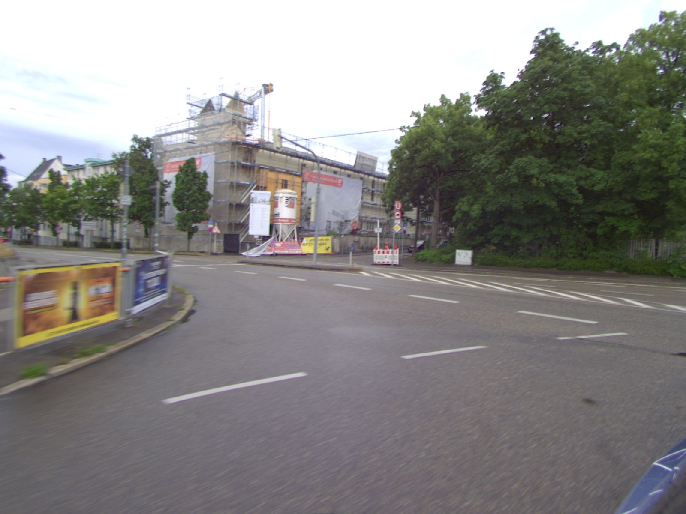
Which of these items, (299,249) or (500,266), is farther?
(299,249)

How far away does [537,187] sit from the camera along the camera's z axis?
26.8m

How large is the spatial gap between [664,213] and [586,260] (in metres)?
4.47

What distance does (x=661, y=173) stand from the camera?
23.3 meters

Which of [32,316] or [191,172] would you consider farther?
[191,172]

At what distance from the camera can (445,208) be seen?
3659cm

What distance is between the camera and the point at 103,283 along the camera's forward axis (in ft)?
19.6

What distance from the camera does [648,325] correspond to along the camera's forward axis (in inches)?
320

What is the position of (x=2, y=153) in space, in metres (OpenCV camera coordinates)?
(-24.55, -7.15, 29.52)

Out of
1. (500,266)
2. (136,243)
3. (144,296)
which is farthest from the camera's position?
(136,243)

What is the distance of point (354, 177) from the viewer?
5928 centimetres

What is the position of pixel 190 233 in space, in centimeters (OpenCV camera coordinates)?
(-1530, -229, 4181)

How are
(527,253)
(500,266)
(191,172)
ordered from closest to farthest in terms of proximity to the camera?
(500,266), (527,253), (191,172)

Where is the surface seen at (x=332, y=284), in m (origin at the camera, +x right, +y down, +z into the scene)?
(-0.35, 0.81, 13.27)

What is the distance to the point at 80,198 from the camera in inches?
2337

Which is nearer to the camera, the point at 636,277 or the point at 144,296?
the point at 144,296

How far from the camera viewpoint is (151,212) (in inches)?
1815

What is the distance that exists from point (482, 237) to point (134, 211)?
42544 millimetres

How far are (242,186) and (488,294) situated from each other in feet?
125

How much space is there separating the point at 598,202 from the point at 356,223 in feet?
122

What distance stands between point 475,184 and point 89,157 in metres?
60.9

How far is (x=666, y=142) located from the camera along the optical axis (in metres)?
22.4

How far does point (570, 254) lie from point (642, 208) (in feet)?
17.7
